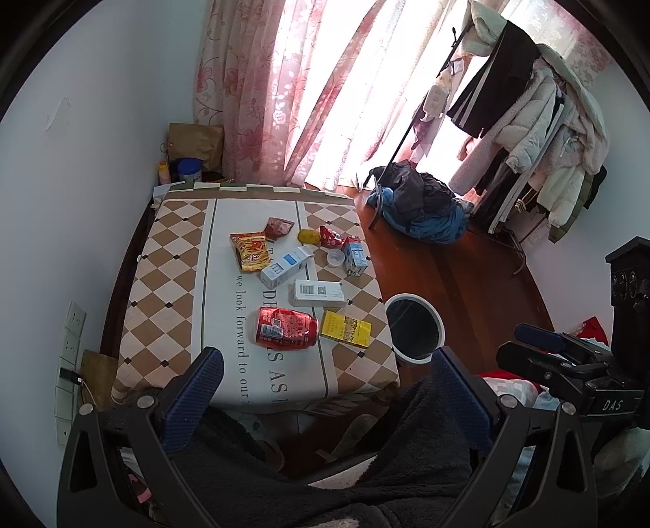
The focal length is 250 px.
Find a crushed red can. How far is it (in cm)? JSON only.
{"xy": [286, 328], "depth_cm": 42.0}
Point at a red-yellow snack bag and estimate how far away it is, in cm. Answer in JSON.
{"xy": [250, 251], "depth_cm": 53.1}
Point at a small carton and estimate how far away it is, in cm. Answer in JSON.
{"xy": [354, 255], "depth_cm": 56.2}
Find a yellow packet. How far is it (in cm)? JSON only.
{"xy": [345, 328], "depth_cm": 49.6}
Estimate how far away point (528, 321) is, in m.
1.38
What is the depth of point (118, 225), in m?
0.71
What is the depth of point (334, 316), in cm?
50.6
